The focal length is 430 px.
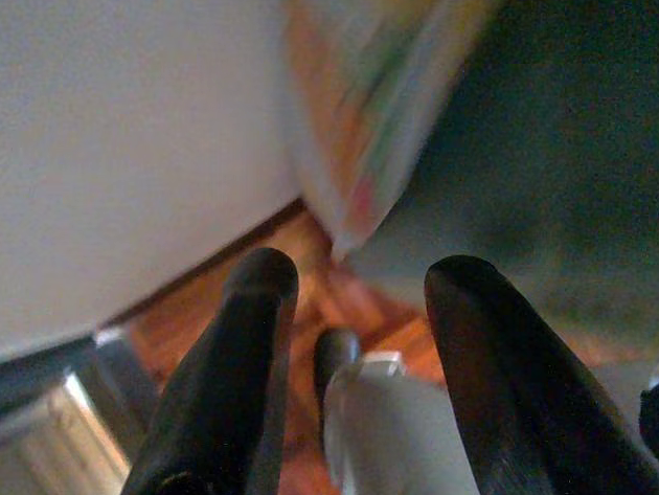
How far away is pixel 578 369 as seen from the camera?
0.209 feet

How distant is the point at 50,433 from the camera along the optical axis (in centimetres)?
53.3

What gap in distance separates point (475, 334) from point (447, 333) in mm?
15

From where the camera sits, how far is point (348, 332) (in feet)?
2.132

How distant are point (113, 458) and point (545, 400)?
63.0cm

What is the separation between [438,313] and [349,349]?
0.554 metres

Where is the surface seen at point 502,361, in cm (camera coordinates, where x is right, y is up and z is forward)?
(2.8, -1.8, 6.7)

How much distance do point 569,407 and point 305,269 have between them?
0.608 m

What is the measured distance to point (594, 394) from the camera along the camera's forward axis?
0.060 metres

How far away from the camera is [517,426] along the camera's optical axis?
0.200 feet

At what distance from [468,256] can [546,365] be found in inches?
1.39

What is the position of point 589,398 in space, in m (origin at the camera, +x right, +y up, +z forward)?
(0.037, -0.022, 0.059)

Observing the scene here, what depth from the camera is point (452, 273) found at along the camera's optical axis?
0.091m

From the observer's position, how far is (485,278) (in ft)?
0.278

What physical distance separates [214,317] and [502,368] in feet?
0.159

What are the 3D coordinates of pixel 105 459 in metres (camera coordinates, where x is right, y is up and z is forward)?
(-0.291, -0.276, 0.547)

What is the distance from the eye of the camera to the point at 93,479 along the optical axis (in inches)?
21.33

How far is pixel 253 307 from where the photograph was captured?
7.4 centimetres
